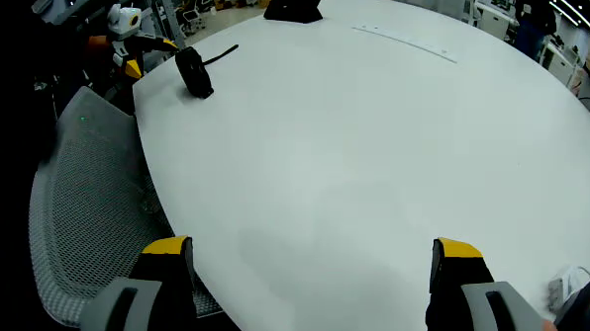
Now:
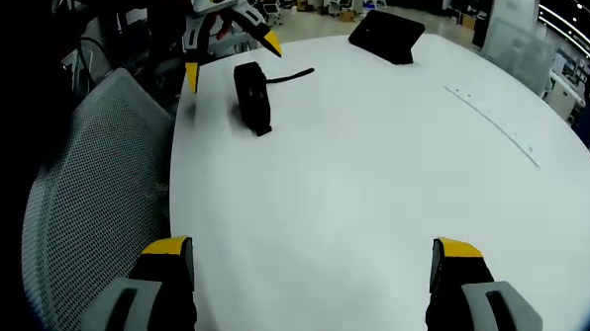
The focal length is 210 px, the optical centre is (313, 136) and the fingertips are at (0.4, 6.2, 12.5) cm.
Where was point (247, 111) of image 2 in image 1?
[192, 83]
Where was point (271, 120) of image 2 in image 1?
[212, 84]
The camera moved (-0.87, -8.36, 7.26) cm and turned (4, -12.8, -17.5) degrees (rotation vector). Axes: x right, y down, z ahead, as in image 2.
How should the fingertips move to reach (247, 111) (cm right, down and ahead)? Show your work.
Match in image 1: (192, 83)
Lens distortion: too large to triangulate
Depth by eye ≈ 31.0 cm
Right of the camera ≈ -10.0 cm
Down from the camera ≈ -4.0 cm
Offset = (right, down, depth) − fingertips = (-10.0, -4.0, 31.0) − (0.4, 6.2, 12.5) = (-10.4, -10.2, 18.5) cm
Between the fingers? no
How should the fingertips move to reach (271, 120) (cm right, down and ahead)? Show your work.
Match in image 1: (212, 84)
Lens distortion: too large to triangulate
Depth by eye ≈ 32.5 cm
Right of the camera = (x − centre x) × depth ÷ focal length = (271 − 313) × 32.5 ÷ 210 = -6.5 cm
Down from the camera = (y − centre y) × depth ÷ focal length = (120 − 136) × 32.5 ÷ 210 = -2.5 cm
Offset = (right, down, depth) − fingertips = (-6.5, -2.5, 32.5) − (0.4, 6.2, 12.5) = (-6.9, -8.7, 20.0) cm
Between the fingers? no
